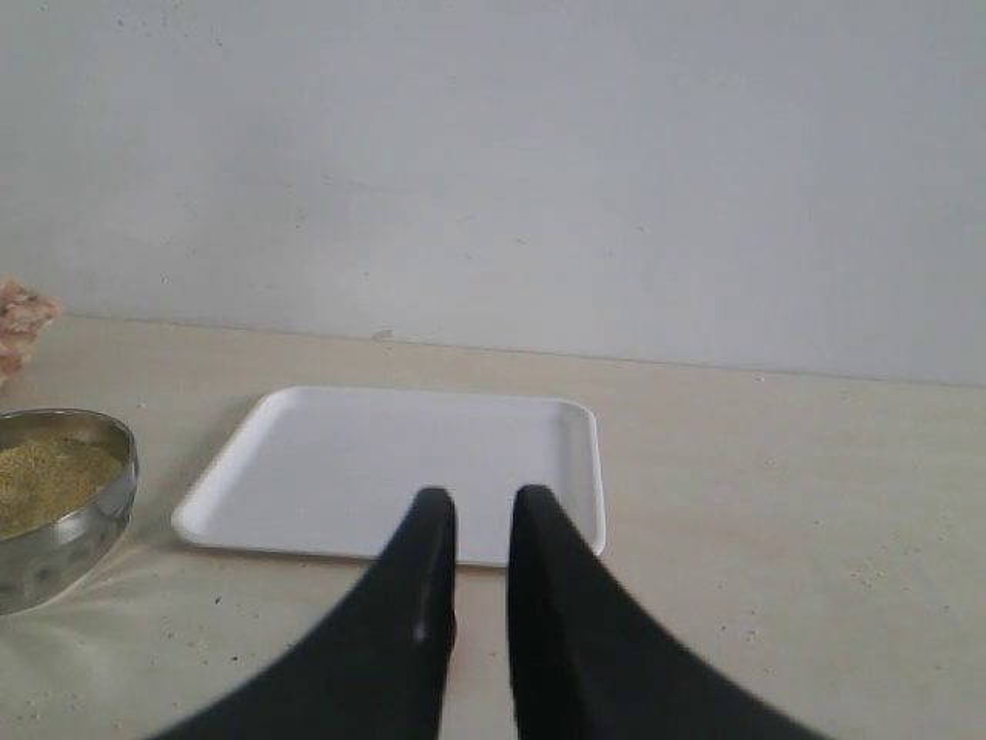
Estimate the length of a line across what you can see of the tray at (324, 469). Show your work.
Actual size ≈ 26.0 cm
Edges: (211, 465), (602, 486)
Size in the image = √((602 - 211)² + (486 - 465)²) = 392 px
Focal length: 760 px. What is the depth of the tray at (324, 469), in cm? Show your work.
Distance from the camera = focal length · actual size / size in the image = 760 · 26.0 / 392 = 50.4 cm
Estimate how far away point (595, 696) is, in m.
0.066
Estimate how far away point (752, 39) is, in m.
0.567
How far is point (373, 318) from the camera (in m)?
0.719
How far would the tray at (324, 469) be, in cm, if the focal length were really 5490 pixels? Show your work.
Distance from the camera = focal length · actual size / size in the image = 5490 · 26.0 / 392 = 364.1 cm
